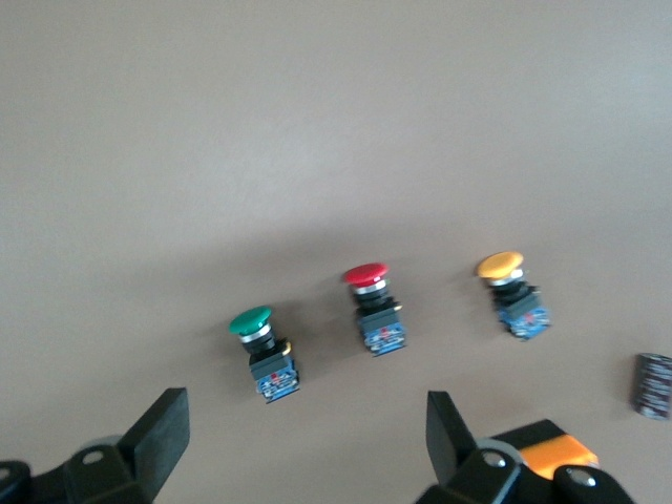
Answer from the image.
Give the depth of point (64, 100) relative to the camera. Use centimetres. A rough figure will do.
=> 33 centimetres
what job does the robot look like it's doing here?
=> Picking or sorting push buttons
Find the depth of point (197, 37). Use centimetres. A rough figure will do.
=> 34 centimetres
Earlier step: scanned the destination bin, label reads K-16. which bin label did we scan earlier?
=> The destination bin label was K-16.
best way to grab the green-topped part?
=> Grip the body sides, not the cap
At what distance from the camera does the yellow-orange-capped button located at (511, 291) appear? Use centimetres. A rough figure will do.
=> 38 centimetres
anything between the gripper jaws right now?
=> No, the jaws are open with nothing gripped between them.
